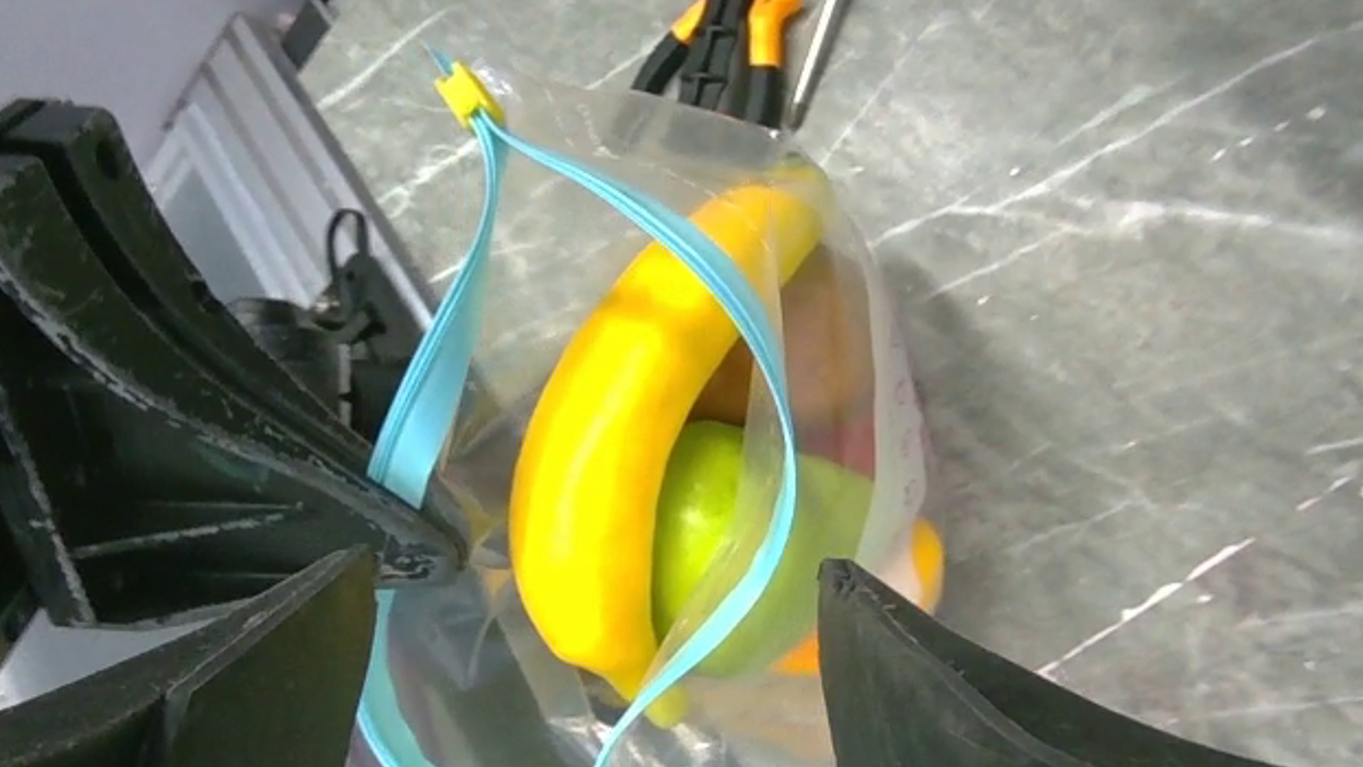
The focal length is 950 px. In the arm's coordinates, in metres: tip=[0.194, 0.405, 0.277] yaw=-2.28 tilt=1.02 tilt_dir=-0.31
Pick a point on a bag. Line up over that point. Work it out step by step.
Bag: pixel (676, 450)
Spot straight below the gripper: (885, 536)
Gap right in the image ≈ -0.041 m
Gap up in the image ≈ 0.024 m
Image right, in the arm's axes = (cos(yaw), sin(yaw)) = (cos(-2.28), sin(-2.28)) = (-0.651, -0.759)
Image up, in the arm's axes = (-sin(yaw), cos(yaw)) = (0.759, -0.651)
Move = gap right × image right + gap up × image up = -0.041 × (-0.651, -0.759) + 0.024 × (0.759, -0.651) = (0.045, 0.015) m
New position = tip + move = (0.194, 0.405) + (0.045, 0.015) = (0.239, 0.420) m
Length of the move = √(0.045² + 0.015²) = 0.047 m
Lined up before moving (within 0.02 m)? 0.047 ≥ 0.02, so no
